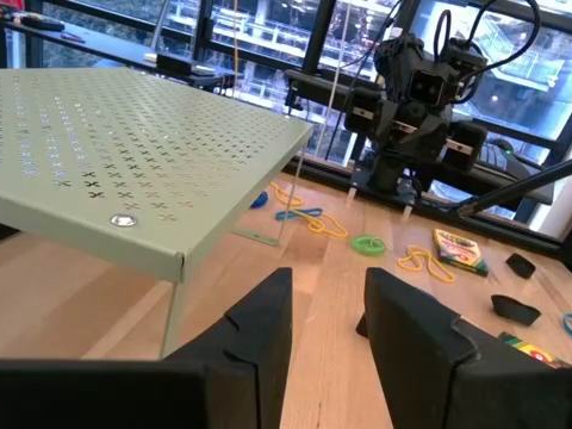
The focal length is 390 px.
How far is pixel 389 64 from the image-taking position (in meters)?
0.712

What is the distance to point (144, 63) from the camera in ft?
6.337

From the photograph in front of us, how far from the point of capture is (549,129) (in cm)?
309.1

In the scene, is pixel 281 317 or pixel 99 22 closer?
pixel 281 317

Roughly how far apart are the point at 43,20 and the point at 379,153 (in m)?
2.296

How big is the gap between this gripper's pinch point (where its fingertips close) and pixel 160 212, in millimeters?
83

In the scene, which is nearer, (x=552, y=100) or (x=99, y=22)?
(x=552, y=100)

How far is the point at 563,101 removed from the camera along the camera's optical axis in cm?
300.0

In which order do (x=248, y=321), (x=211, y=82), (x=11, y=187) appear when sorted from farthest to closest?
(x=211, y=82), (x=11, y=187), (x=248, y=321)

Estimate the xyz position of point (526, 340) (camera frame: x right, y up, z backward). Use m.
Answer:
(0.271, -0.142, -0.426)

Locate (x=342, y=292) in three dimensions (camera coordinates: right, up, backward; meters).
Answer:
(0.062, -0.085, -0.421)

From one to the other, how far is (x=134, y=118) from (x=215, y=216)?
14.9cm

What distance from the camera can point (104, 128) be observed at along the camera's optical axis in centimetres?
23.9

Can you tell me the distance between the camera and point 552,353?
41.5cm

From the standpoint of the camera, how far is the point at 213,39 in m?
3.323

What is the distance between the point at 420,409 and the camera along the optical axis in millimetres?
70

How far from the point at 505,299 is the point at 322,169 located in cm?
40.9

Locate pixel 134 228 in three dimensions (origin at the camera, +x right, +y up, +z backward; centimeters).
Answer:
(-5.6, -0.5, -14.3)

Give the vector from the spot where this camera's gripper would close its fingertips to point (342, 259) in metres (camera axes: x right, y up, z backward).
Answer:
(0.060, -0.037, -0.381)

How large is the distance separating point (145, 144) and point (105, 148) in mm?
27

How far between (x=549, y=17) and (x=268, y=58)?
2189mm

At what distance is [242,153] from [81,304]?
0.180 metres

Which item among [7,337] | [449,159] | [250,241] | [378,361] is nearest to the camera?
[378,361]

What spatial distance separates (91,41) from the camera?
6.945ft

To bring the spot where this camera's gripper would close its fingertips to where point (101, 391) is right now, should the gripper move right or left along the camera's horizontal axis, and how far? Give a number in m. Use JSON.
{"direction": "left", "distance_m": 0.029}

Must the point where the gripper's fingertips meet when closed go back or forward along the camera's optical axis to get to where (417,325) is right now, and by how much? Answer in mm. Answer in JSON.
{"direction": "back", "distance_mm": 38}
